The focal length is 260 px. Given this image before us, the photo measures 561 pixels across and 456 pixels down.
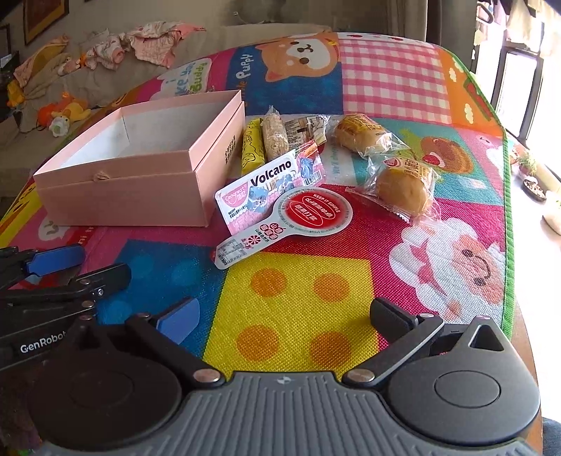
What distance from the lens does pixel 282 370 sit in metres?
0.128

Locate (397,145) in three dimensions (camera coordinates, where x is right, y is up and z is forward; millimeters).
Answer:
(140, 113, 290)

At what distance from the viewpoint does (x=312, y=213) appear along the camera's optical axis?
0.198m

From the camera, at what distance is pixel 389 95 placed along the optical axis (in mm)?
367

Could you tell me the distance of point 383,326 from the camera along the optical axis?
0.377 feet

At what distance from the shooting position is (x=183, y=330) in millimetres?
110

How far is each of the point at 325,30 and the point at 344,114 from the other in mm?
749

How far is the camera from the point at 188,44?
34.12 inches

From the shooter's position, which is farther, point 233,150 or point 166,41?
point 166,41

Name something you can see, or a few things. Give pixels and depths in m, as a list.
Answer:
- bright mat (298, 298): 0.162 m

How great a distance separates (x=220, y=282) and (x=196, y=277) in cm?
1.8

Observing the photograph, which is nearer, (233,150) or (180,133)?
(233,150)

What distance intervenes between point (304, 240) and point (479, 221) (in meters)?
0.187

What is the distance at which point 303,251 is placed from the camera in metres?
0.191

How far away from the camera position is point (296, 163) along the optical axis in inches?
8.86

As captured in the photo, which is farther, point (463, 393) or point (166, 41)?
point (166, 41)

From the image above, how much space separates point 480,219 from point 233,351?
0.860 ft

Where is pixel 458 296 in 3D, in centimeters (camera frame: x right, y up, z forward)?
(12.6, -4.4, 15.6)
